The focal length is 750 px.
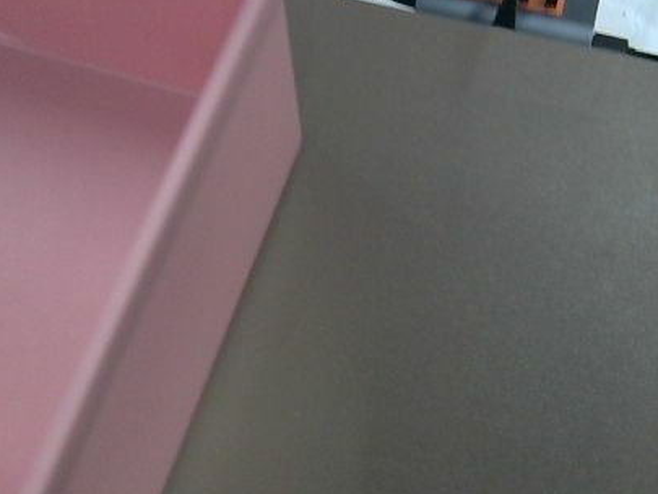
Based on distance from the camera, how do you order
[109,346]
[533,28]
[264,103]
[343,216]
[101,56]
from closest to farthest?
[109,346] → [264,103] → [343,216] → [101,56] → [533,28]

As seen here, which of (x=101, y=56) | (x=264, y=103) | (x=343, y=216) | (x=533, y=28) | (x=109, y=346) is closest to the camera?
(x=109, y=346)

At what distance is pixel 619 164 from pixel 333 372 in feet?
0.42

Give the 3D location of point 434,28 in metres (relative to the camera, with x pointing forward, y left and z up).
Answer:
(0.297, -0.043, 0.088)

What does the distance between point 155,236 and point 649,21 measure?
0.35 metres

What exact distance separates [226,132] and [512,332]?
12.1 cm

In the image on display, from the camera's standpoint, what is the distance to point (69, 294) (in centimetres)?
27.5

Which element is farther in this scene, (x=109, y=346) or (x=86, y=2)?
(x=86, y=2)

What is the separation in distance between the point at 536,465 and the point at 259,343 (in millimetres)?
99

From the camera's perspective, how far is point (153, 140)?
29.3 cm

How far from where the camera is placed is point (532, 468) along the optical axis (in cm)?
23.9

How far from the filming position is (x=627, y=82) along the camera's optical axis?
0.28 m

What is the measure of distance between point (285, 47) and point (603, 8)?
0.27 metres

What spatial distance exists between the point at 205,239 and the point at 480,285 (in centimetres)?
10.2

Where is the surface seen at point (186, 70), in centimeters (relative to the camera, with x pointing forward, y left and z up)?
(28.3, 5.3, 6.6)

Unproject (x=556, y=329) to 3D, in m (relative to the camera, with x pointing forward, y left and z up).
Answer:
(0.252, -0.077, -0.028)

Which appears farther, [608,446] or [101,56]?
[101,56]

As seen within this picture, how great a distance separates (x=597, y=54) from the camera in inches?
11.22

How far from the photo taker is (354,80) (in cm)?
29.3

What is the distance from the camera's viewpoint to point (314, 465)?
0.25m

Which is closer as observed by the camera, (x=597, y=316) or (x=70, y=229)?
(x=597, y=316)

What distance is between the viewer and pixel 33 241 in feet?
0.93

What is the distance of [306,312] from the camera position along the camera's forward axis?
0.866 ft
